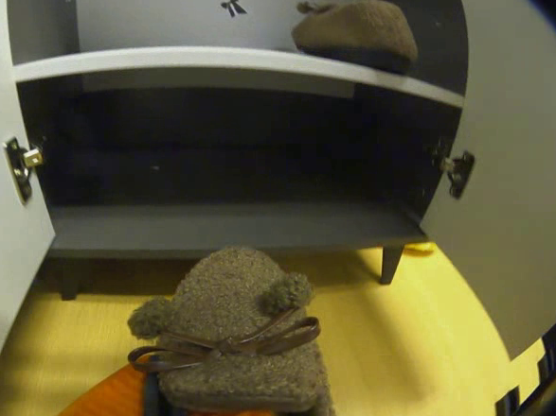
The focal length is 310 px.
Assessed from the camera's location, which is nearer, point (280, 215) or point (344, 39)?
point (344, 39)

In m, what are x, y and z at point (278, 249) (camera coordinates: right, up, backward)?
(0.001, -0.049, -0.319)

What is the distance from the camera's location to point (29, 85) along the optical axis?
19.7 cm

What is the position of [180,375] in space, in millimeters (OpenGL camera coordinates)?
(-30, -71, -92)

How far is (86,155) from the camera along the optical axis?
423 millimetres

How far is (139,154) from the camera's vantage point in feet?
1.49

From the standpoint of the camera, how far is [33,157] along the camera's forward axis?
0.20 m

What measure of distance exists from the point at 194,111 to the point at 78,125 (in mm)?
205

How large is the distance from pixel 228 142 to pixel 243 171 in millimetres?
121

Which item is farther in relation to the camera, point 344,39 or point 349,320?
point 349,320

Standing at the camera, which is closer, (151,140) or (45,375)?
(45,375)

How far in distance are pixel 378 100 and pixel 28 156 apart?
0.51 metres

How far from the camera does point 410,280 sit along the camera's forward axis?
1.586ft

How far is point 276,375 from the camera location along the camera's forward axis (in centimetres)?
9.7

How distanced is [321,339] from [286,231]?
0.553 ft

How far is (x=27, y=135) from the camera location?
0.652 feet

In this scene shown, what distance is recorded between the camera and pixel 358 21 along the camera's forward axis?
0.23 meters

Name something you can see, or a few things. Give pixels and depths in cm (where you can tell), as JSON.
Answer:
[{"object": "floor", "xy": [411, 382]}, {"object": "white shoe cabinet", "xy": [221, 61], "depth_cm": 21.5}, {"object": "brown fuzzy shoe", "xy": [233, 330], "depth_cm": 11.5}]
